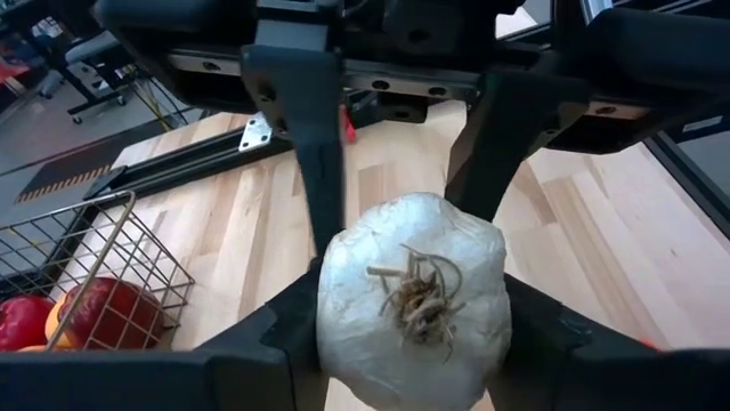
depth of the white garlic bulb seen at <412, 298>: 6.8 centimeters
pixel <467, 89> depth (from camera): 12.6 centimeters
more distant of pixel <264, 168> / pixel <376, 236>: Pixel <264, 168>
pixel <475, 80> depth: 12.5 centimeters
camera range to pixel <595, 217>: 30.2 centimeters
real distance the white garlic bulb seen at <412, 298> to pixel <467, 89>: 8.5 centimeters
